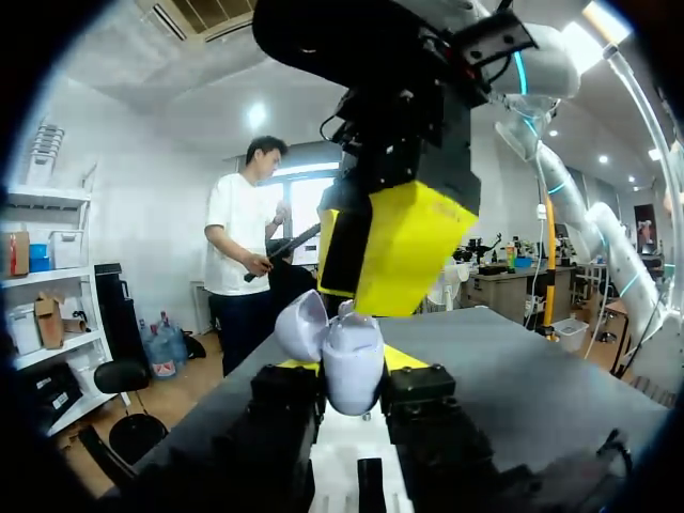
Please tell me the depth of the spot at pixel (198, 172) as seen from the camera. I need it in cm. 239.2 centimetres
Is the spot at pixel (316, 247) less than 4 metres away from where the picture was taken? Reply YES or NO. YES
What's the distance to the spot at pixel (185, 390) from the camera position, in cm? 114.9 centimetres
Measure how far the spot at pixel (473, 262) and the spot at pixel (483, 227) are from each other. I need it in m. 1.175 metres
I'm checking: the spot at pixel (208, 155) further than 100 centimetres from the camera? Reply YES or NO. YES
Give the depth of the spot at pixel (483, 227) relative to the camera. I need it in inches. 103.1 inches
